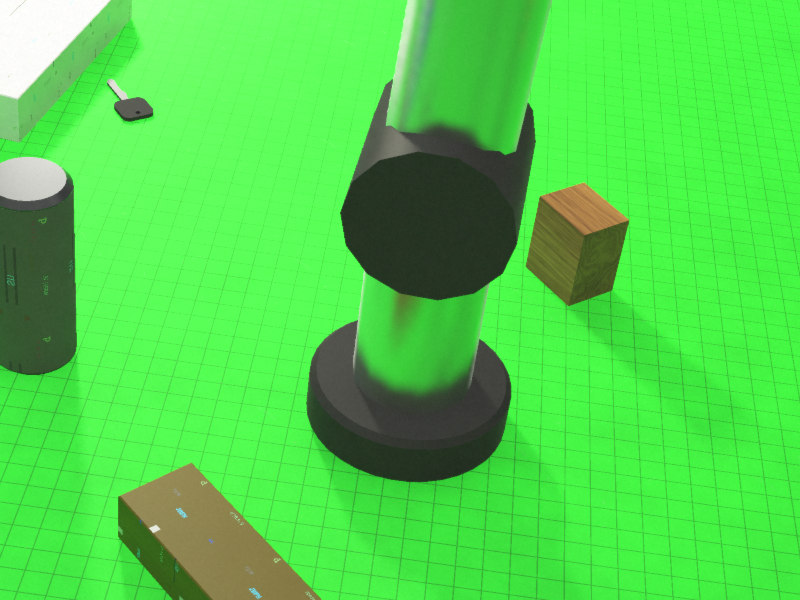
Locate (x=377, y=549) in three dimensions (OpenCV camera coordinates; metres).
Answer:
(-0.013, 0.144, 0.921)

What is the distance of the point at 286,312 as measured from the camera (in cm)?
107.8

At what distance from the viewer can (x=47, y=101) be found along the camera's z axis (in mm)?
1230

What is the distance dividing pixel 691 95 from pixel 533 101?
0.469 ft

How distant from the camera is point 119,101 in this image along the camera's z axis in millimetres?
1253

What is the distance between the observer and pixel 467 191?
0.839 m

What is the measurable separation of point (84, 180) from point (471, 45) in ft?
1.495

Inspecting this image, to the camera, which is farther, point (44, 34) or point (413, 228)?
point (44, 34)

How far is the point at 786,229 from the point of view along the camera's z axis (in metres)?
1.222

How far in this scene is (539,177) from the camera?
1.241m

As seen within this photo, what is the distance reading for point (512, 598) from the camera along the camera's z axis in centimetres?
90.3

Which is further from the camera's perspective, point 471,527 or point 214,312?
point 214,312

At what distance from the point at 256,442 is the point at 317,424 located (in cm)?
3.9

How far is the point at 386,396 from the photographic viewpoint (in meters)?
0.958

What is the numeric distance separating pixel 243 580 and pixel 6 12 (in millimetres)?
610

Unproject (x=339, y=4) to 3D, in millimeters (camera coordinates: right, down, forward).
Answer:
(-54, -263, 1422)

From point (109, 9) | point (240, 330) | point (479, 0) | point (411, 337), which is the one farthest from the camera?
point (109, 9)

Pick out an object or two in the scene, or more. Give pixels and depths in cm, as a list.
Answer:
- key (130, 105): 125.0 cm
- block (576, 243): 108.9 cm
